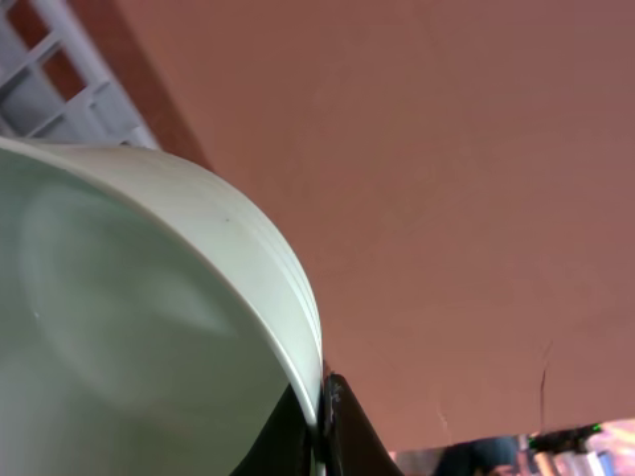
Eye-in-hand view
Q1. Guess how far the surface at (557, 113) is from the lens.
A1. Approx. 13.7 inches

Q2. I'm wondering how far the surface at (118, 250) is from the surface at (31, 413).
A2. Approx. 2.0 inches

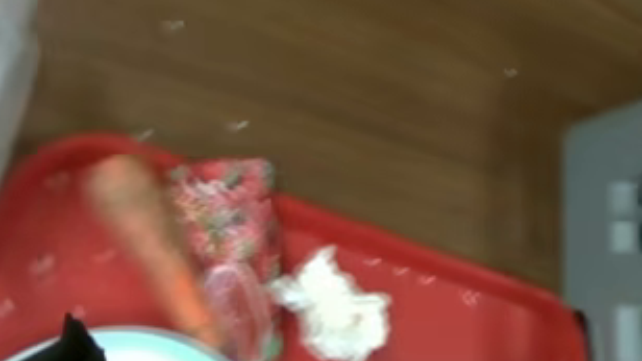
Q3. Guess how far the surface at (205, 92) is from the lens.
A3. Approx. 17.9 inches

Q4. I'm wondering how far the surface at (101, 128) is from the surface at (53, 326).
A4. Approx. 4.5 inches

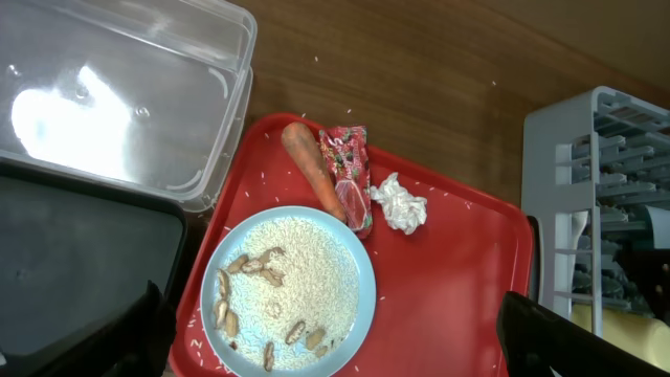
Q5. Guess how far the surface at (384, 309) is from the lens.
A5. Approx. 15.7 inches

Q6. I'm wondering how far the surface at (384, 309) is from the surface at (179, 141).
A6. Approx. 11.7 inches

